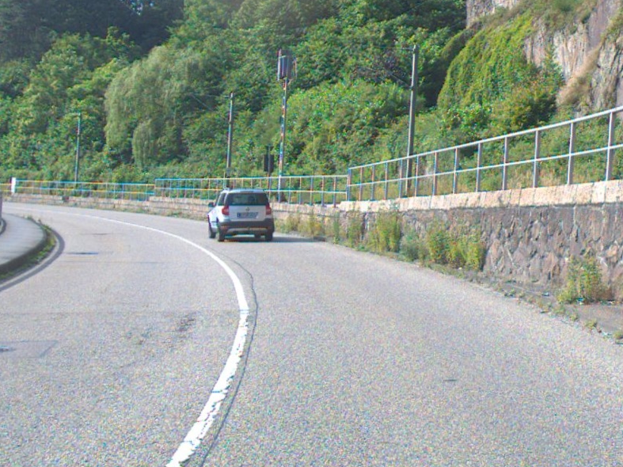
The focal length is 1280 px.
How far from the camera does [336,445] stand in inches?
319

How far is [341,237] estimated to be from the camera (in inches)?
1628

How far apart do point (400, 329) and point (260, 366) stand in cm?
338

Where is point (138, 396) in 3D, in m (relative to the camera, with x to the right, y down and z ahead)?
(-1.37, 1.23, 10.51)

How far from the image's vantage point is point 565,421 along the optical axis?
28.7 feet

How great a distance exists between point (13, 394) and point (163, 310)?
24.7 feet

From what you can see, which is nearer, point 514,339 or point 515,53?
point 514,339

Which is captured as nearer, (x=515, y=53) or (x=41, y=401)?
(x=41, y=401)

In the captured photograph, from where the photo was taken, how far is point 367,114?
251ft

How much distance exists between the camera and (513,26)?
6806cm

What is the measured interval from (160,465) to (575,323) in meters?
8.86

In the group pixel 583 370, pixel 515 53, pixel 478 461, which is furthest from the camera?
pixel 515 53

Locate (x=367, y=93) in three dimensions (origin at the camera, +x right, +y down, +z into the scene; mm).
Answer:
(3485, -8310, 79678)

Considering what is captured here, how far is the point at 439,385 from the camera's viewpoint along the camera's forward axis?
1070cm

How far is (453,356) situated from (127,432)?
178 inches

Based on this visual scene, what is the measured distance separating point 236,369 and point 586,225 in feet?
28.4

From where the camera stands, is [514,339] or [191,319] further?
[191,319]

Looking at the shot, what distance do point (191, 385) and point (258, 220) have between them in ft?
97.2

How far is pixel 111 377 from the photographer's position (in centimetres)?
1172

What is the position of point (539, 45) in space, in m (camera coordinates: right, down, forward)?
(11.62, -9.15, 64.37)

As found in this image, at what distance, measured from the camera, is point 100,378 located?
38.5 ft

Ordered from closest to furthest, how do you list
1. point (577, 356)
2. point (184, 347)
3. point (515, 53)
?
1. point (577, 356)
2. point (184, 347)
3. point (515, 53)

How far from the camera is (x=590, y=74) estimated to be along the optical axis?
49.3 m
